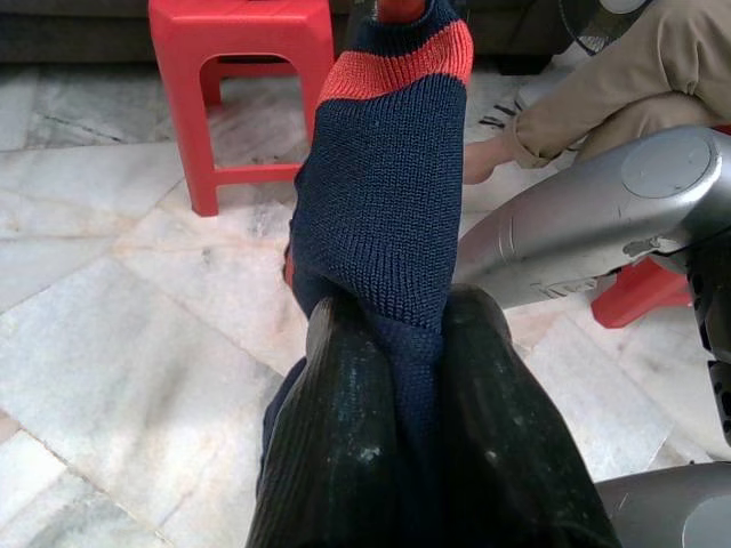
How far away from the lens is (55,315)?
81.9cm

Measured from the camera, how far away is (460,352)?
6.8 cm

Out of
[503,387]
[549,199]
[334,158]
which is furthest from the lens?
[549,199]

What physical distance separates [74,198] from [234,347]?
0.458 meters

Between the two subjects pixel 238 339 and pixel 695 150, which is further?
pixel 238 339

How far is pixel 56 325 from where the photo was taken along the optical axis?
2.661 feet

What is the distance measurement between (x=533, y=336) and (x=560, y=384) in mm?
103

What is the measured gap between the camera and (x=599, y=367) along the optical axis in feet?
2.988

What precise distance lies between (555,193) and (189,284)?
0.737 meters

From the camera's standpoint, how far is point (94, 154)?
0.976 meters

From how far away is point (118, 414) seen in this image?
2.499 feet

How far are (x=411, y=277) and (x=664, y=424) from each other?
1012 millimetres

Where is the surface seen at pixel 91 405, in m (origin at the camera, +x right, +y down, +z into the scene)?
(-0.462, 0.218, 0.762)

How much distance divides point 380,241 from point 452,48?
1.63 inches

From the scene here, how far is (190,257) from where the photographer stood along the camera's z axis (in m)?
0.911

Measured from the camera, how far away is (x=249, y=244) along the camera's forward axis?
37.21 inches

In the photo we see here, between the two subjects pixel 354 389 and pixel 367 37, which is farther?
pixel 367 37

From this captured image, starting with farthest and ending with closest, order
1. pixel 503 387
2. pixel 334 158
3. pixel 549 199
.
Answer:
pixel 549 199 → pixel 334 158 → pixel 503 387

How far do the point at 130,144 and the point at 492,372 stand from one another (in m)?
1.122

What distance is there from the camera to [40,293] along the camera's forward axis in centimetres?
83.2

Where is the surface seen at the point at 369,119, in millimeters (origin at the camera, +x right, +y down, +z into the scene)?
(0, -29, 87)

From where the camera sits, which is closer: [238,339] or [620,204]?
[620,204]

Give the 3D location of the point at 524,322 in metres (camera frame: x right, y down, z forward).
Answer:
(0.317, 0.097, 0.938)
